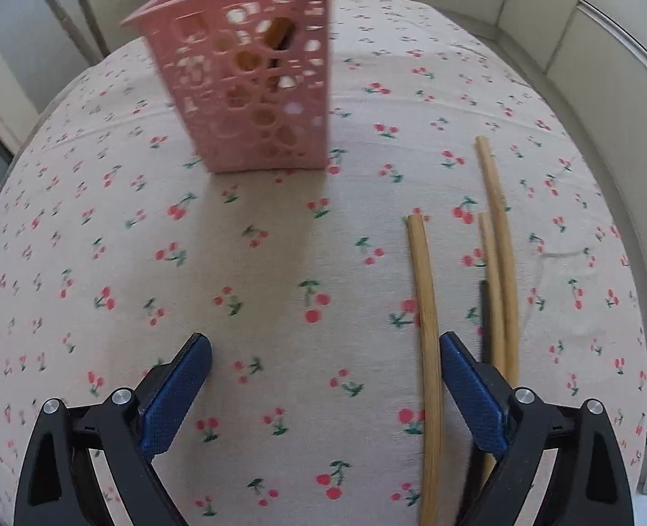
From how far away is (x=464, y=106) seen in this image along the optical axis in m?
0.17

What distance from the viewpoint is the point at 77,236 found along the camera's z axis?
0.13 metres

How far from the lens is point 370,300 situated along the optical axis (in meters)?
0.12

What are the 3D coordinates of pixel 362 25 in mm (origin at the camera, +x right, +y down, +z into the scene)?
(38, -236, 213)

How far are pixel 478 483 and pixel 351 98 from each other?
0.751 feet

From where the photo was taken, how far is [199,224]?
0.14m

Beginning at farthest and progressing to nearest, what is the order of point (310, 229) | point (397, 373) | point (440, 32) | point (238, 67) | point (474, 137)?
point (440, 32)
point (474, 137)
point (310, 229)
point (397, 373)
point (238, 67)

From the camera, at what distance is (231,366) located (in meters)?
0.11

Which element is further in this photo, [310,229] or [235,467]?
[310,229]

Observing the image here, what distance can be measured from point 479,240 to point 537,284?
0.140 ft

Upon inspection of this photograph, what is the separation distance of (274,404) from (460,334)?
0.08 meters

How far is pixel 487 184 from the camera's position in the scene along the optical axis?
14.2 centimetres

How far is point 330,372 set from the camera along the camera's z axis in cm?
11.0

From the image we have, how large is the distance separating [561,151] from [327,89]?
206 millimetres

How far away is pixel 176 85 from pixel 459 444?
18.9 centimetres

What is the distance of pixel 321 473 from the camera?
0.306ft

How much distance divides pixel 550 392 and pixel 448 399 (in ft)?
0.20

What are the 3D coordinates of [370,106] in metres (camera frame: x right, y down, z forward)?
(0.031, -0.102, 0.167)

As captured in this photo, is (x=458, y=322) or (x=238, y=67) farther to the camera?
(x=458, y=322)

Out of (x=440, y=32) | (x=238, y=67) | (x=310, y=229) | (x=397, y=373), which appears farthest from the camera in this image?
(x=440, y=32)

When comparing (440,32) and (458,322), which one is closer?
(458,322)

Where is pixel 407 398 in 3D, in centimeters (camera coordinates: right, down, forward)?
(3.4, 5.5, 10.5)

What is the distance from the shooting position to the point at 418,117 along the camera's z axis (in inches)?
6.46
